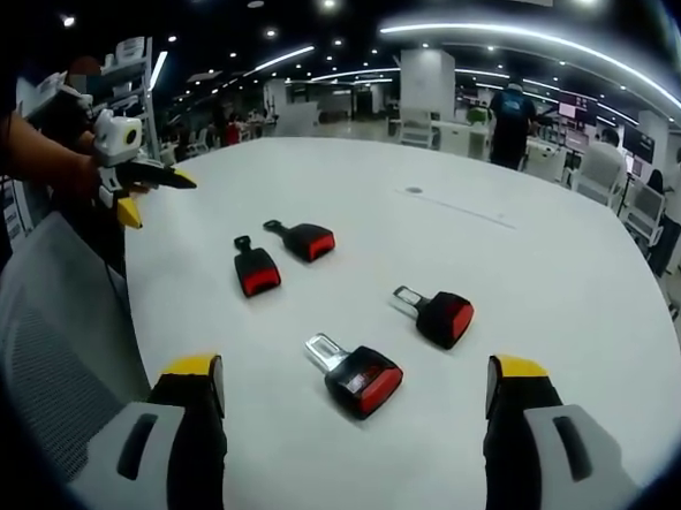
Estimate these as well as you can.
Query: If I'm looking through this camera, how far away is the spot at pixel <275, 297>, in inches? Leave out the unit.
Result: 11.5
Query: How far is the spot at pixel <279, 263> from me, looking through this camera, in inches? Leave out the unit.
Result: 13.9
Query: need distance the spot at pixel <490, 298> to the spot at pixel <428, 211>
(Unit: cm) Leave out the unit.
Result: 27.9
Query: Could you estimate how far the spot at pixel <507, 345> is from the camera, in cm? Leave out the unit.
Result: 20.7
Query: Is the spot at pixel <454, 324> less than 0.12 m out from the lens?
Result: no
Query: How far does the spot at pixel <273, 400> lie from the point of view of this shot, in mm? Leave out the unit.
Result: 180
